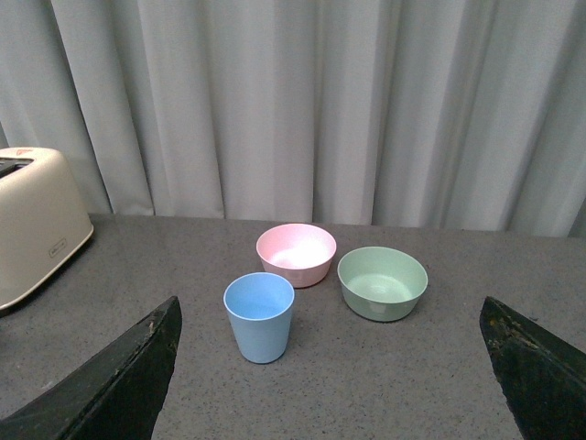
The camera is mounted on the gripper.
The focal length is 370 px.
- the point at (x=59, y=38) vs the point at (x=519, y=344) farther: The point at (x=59, y=38).
- shallower of the point at (x=42, y=45) and the point at (x=2, y=297): The point at (x=2, y=297).
- the point at (x=431, y=119) z distance from camera: 24 inches.
- 3D distance between the point at (x=431, y=119) and the point at (x=427, y=234): 8 inches.
- the point at (x=427, y=234) camera range: 26 inches.
- the point at (x=59, y=38) ↔ the point at (x=2, y=297) distance: 16 inches.
